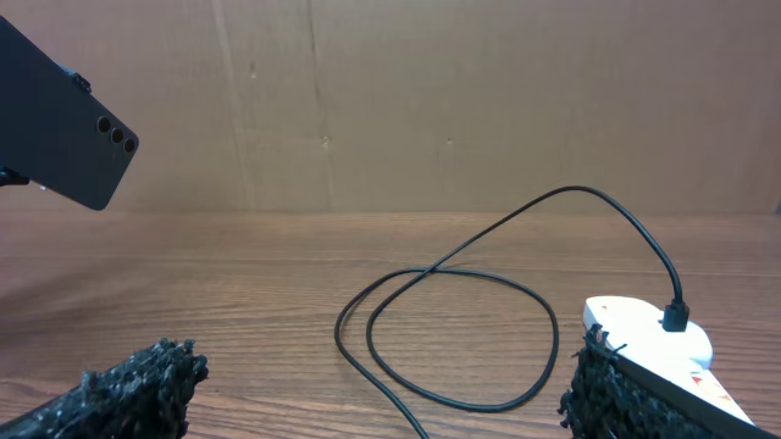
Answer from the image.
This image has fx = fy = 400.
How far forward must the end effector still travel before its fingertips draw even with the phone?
0.215 m more.
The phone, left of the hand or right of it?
I'd say left.
